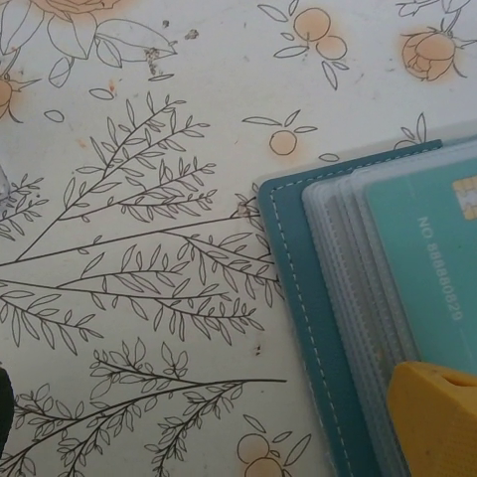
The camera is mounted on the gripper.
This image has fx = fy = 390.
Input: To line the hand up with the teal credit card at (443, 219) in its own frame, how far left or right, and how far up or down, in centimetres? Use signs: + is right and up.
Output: 6.6, 3.2
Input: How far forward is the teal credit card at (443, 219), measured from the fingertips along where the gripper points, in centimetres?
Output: 2.7
